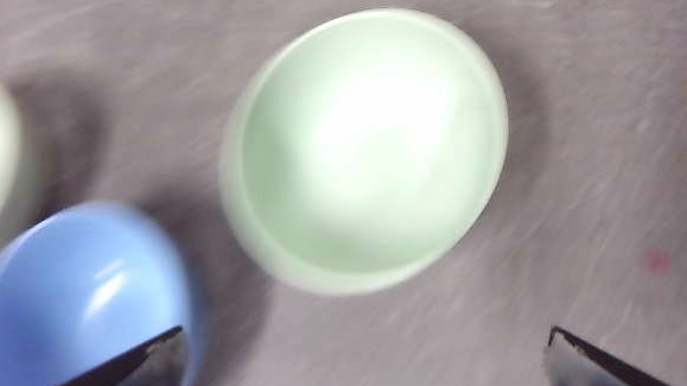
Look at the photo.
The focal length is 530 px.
To reach the blue bowl at 91,283, the hand has to go left.
Straight-line range from the fingertips to the green bowl at 366,140: 19.0 cm.
Counting only the direction the gripper points, the blue bowl at 91,283 is ahead of the jaw tips by 18.3 cm.
